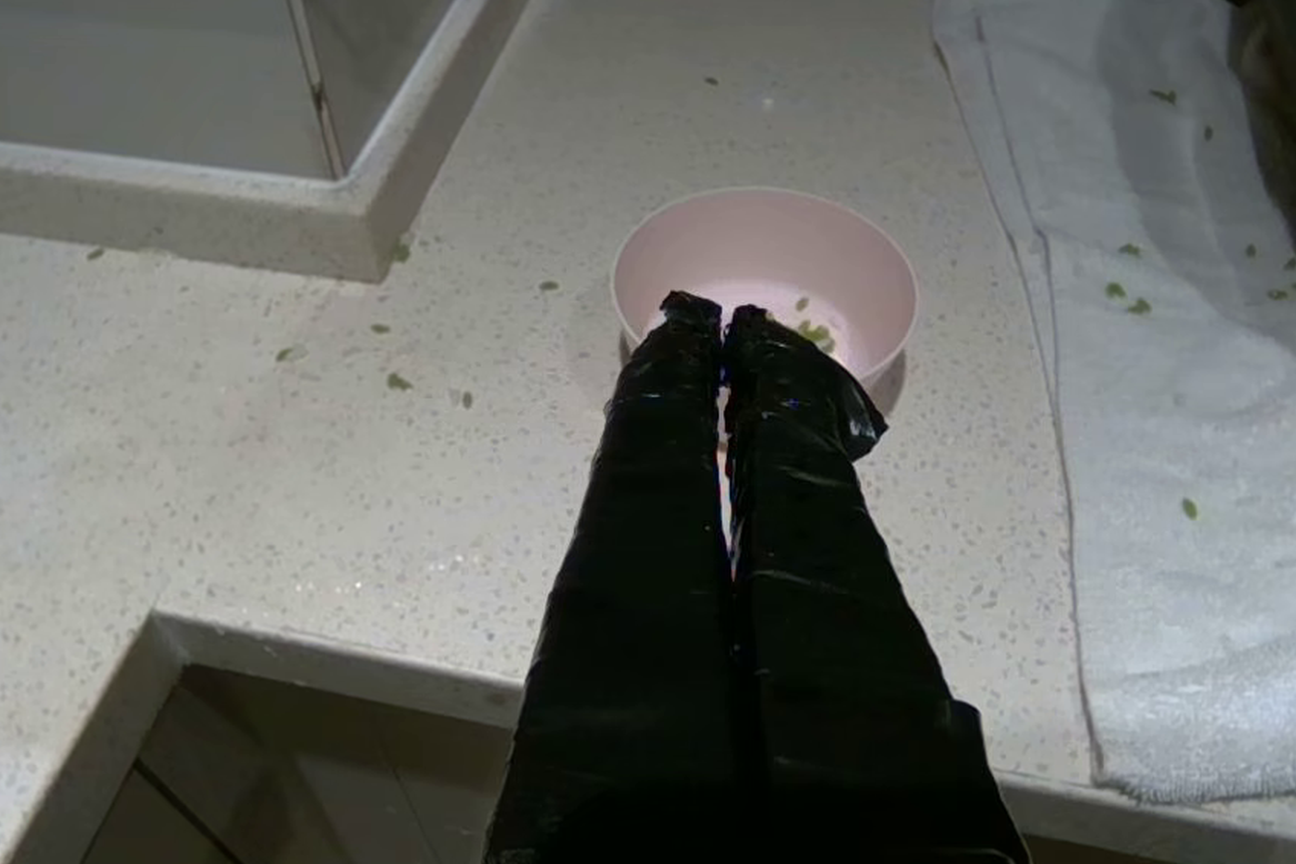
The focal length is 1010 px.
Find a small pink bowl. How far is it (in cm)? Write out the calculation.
Position in the image: (768, 248)
Edges: (620, 251), (918, 306)
Apparent size = sqrt((918 - 620)**2 + (306 - 251)**2) = 303 px
True size ~ 11.9 cm
Distance from the camera = focal length * true size / apparent size = 1010 * 11.9 / 303 = 39.7 cm
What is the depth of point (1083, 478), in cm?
37.9
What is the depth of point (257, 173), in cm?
43.4
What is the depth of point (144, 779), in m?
0.40
